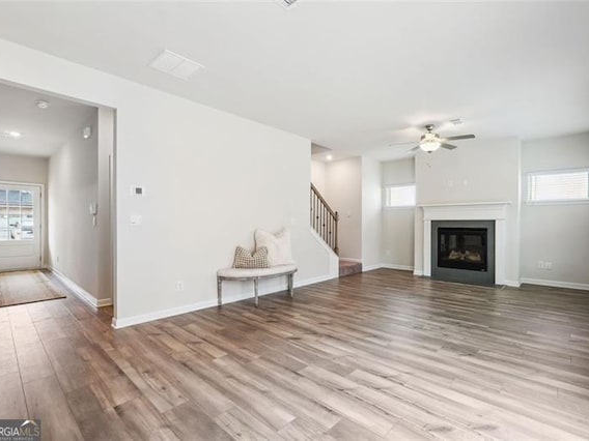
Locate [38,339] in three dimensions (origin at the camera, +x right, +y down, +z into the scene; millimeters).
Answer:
(-2670, 1243, 3308)

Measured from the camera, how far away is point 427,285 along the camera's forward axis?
579 centimetres

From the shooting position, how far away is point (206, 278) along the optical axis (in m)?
4.46

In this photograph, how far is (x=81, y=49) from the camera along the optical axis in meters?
3.05

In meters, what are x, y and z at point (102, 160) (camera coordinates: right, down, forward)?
(-2.85, -0.89, 4.65)

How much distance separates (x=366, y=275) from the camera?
686 centimetres

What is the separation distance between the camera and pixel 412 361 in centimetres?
263

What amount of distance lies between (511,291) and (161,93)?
6406 millimetres

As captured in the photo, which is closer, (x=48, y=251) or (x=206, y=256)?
(x=206, y=256)

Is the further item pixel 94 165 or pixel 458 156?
pixel 458 156

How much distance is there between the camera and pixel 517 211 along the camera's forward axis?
571 cm

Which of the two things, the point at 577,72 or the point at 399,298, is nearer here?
the point at 577,72

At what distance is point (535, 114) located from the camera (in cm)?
447

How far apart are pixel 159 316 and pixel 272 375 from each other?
213cm

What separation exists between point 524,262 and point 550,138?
8.18 feet

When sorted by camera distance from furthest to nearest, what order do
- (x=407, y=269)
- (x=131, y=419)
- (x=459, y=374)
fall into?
(x=407, y=269) > (x=459, y=374) > (x=131, y=419)

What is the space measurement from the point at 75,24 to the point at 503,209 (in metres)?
6.85

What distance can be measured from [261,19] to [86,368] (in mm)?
3253

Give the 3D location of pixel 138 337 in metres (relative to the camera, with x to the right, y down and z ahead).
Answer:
(-1.64, 1.24, 3.28)

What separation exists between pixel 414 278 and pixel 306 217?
106 inches

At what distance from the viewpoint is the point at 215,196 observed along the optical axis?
4.59 metres

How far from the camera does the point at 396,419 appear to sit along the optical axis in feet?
6.09

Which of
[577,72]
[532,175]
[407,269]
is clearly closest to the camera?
[577,72]
